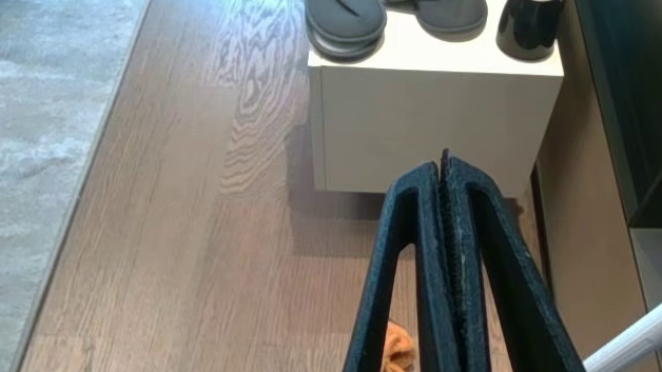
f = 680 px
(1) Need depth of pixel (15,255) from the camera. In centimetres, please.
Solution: 128
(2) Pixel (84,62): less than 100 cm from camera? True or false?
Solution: false
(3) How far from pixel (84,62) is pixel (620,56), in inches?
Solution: 46
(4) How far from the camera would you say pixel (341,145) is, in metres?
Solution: 1.14
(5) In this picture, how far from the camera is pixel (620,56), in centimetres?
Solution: 96
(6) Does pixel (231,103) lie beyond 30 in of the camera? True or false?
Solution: true
